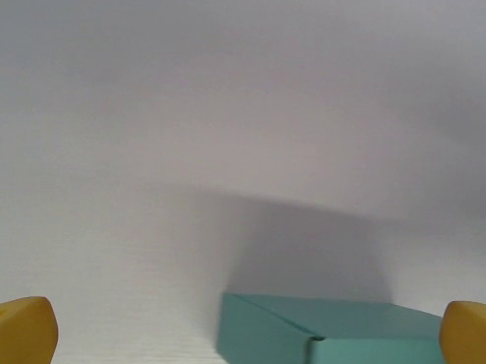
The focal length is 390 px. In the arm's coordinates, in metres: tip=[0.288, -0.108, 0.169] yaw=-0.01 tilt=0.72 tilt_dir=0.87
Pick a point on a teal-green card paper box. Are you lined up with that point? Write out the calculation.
Teal-green card paper box: pixel (316, 356)
Going straight down, the gripper lands at: (128, 252)
Error right in the image ≈ 0.058 m
Error up in the image ≈ -0.037 m
Image right, in the arm's axes = (cos(yaw), sin(yaw)) = (cos(-0.01), sin(-0.01)) = (1.000, -0.010)
Image up, in the arm's axes = (-sin(yaw), cos(yaw)) = (0.010, 1.000)
Move = error right × image right + error up × image up = 0.058 × (1.000, -0.010) + (-0.037) × (0.010, 1.000) = (0.058, -0.038) m
Goal = tip + move = (0.288, -0.108) + (0.058, -0.038) = (0.346, -0.146) m
Length of the move = √(0.058² + (-0.038)²) = 0.069 m
Lined up (within 0.02 m)? 0.069 ≥ 0.02, so no
